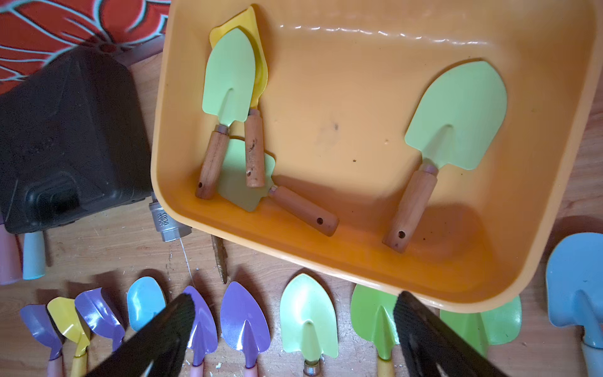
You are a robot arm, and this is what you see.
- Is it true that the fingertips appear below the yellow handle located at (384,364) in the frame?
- no
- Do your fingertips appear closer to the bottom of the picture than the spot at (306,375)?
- no
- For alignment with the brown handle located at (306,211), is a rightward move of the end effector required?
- yes
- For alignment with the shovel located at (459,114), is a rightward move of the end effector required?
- yes
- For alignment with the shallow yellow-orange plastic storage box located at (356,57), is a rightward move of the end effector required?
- yes
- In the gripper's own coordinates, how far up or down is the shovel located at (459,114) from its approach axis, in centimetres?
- 5.1 cm up
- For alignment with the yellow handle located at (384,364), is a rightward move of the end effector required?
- yes
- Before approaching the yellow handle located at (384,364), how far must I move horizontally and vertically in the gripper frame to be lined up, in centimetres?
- 9.9 cm to the right, 18.7 cm down
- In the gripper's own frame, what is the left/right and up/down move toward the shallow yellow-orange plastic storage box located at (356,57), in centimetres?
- 6.7 cm to the right, 10.1 cm up
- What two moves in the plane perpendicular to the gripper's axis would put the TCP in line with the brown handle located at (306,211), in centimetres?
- 1.1 cm to the right, 4.2 cm down
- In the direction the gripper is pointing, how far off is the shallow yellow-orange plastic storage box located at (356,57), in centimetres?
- 20.9 cm
